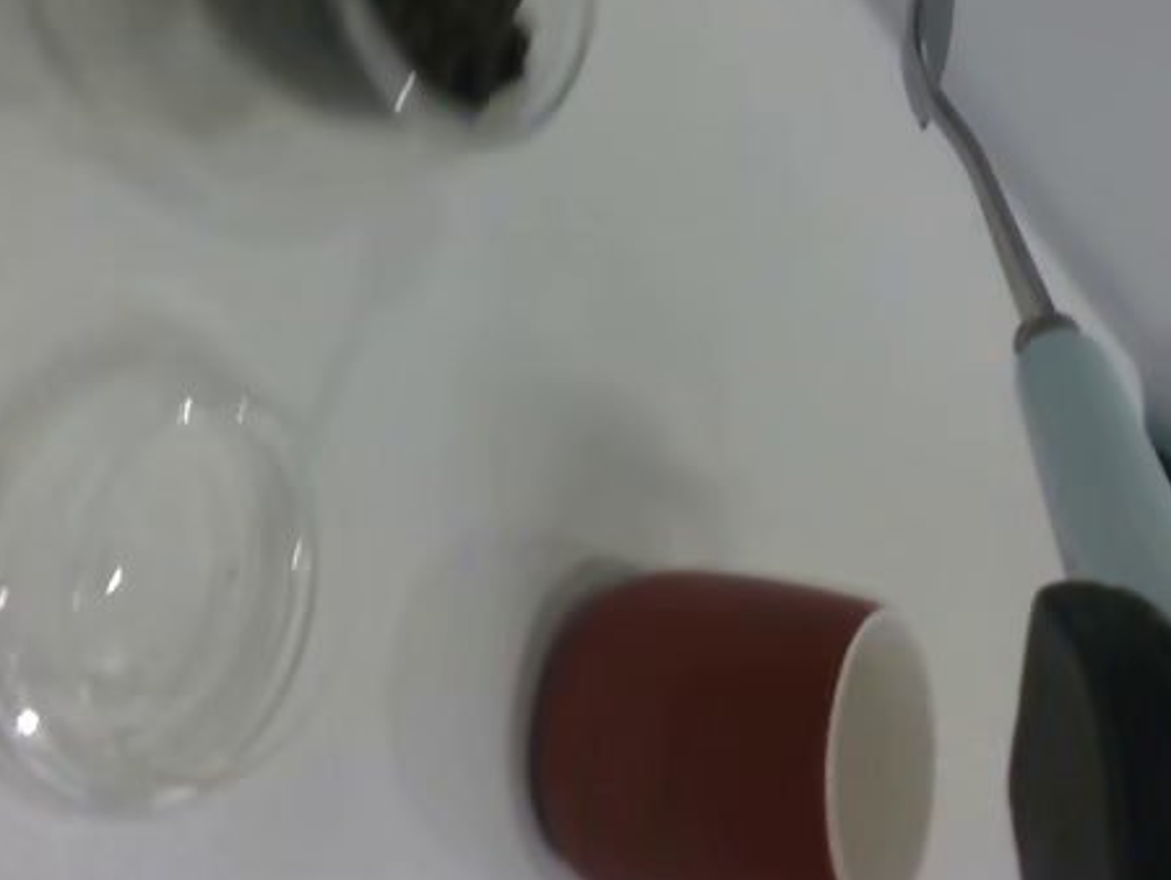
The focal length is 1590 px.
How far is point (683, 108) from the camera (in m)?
0.505
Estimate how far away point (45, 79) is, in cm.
29.6
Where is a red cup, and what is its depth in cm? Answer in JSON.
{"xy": [732, 730], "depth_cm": 40.4}
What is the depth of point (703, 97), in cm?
51.7
